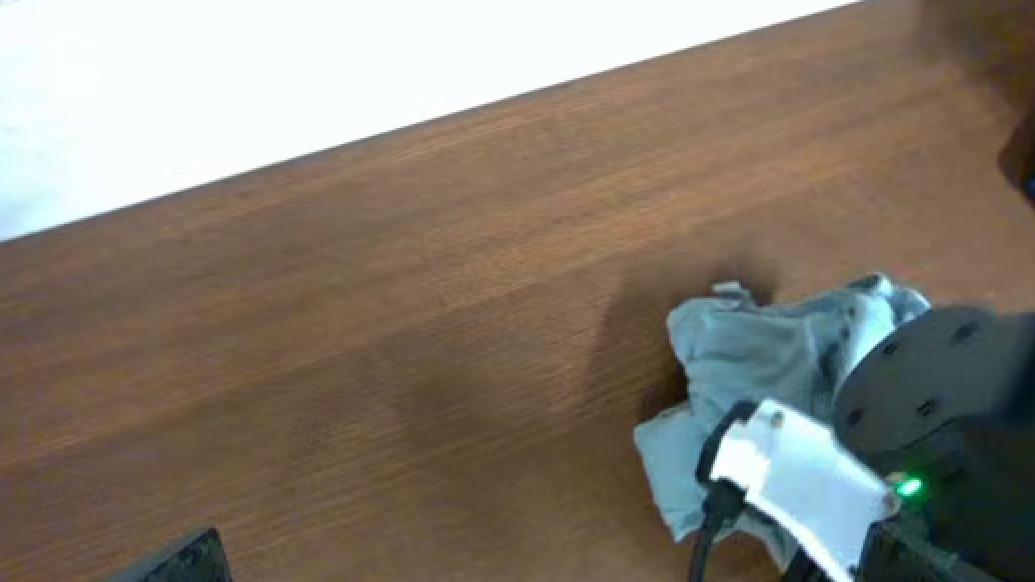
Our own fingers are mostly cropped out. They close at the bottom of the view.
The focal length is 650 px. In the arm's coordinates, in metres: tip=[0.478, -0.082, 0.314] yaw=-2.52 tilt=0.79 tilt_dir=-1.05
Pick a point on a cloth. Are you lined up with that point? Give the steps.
Cloth: at (776, 351)
Going straight down, the gripper lands at: (491, 555)
Error right in the picture ~ 0.155 m
Error up in the picture ~ 0.110 m
Picture right, in the arm's axes = (cos(yaw), sin(yaw)) = (cos(-2.52), sin(-2.52)) = (-0.813, -0.582)
Picture up, in the arm's axes = (-sin(yaw), cos(yaw)) = (0.582, -0.813)
Move = error right * picture right + error up * picture up = 0.155 * (-0.813, -0.582) + 0.110 * (0.582, -0.813) = (-0.062, -0.180) m
Goal = tip + move = (0.478, -0.082) + (-0.062, -0.180) = (0.416, -0.262) m
Distance to move = sqrt((-0.062)**2 + (-0.180)**2) = 0.190 m
Lined up (within 0.02 m)? 0.190 >= 0.02, so no
